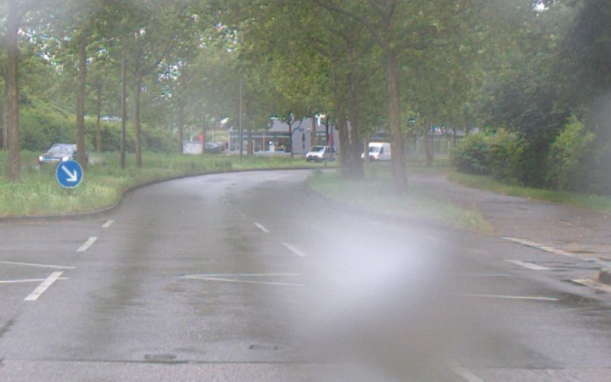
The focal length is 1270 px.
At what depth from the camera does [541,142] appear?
6035cm

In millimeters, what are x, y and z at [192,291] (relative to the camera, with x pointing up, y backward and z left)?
(-1005, -13421, 1194)

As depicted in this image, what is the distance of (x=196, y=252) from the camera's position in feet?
59.7

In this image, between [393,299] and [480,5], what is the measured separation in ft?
74.8

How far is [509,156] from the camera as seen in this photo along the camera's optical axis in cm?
6765

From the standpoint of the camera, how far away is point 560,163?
55.0m

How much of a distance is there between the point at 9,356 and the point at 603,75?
113 ft

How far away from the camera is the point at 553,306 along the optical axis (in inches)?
507

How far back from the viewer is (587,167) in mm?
49759

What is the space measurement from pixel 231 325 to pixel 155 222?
681 inches

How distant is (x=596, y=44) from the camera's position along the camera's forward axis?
1511 inches

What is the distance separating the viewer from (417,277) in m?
15.4

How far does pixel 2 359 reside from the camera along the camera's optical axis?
8971mm

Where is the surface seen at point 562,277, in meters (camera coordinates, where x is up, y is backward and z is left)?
(-1.02, -16.06, -3.20)

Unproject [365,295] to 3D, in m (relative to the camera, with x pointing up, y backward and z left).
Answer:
(-1.04, -13.41, -0.62)
